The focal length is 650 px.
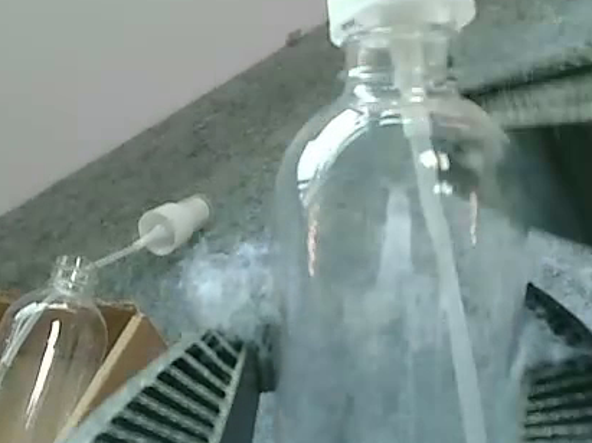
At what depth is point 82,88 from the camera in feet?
1.450

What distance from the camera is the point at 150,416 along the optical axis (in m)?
0.096

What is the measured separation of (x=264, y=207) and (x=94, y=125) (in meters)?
0.172

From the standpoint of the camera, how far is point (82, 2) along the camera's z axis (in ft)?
1.374

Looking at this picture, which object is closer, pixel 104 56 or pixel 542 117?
pixel 542 117

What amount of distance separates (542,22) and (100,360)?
315 millimetres

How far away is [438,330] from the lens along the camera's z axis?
0.096 m

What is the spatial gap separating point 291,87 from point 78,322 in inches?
9.43

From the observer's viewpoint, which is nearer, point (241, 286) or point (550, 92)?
point (241, 286)

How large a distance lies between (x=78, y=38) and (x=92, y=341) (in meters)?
0.239

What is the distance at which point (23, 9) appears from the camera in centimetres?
40.5

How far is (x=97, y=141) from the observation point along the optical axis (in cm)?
46.2

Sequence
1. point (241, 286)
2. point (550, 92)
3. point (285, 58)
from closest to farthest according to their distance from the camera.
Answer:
1. point (241, 286)
2. point (550, 92)
3. point (285, 58)

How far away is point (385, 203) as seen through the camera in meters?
0.096

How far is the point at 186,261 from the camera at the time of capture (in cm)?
34.4

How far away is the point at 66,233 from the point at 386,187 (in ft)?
1.138

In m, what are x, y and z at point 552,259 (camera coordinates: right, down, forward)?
(0.103, 0.015, 0.259)

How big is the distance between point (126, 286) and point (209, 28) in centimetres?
21.2

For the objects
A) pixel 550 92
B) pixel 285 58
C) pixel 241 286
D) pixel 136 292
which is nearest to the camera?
pixel 241 286

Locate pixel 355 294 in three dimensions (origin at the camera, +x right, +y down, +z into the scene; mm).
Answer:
(9, 11, 99)

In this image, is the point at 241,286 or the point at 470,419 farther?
the point at 241,286

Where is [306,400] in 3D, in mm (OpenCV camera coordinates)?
(2, 30, 110)

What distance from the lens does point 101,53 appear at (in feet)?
1.437
